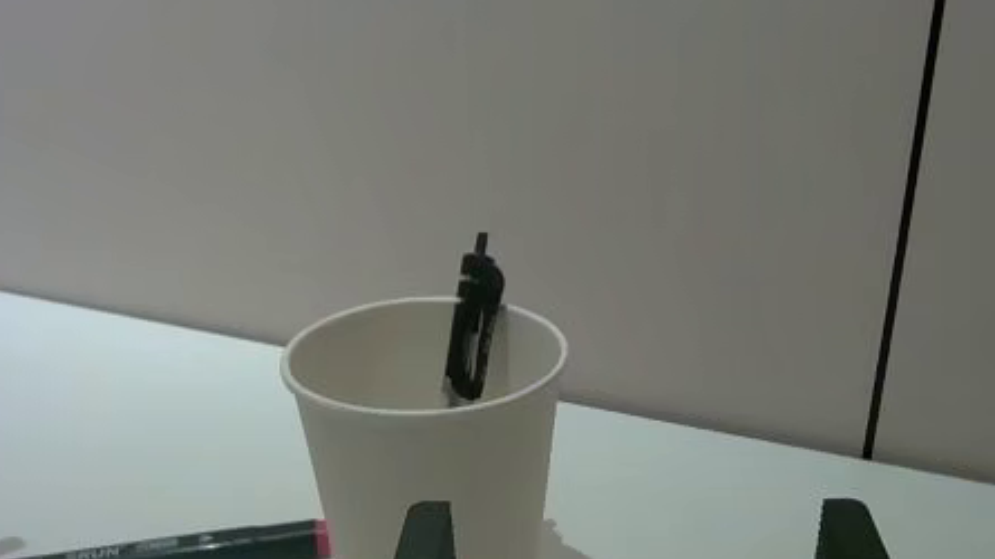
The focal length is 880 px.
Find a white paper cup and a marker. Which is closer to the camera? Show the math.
White paper cup: pixel (390, 446), depth: about 23.9 cm
Marker: pixel (222, 553), depth: about 34.2 cm
Compare the depths: 23.9 < 34.2
Answer: white paper cup
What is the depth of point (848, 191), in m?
0.40
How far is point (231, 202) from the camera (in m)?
0.52
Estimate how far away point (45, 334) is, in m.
0.56
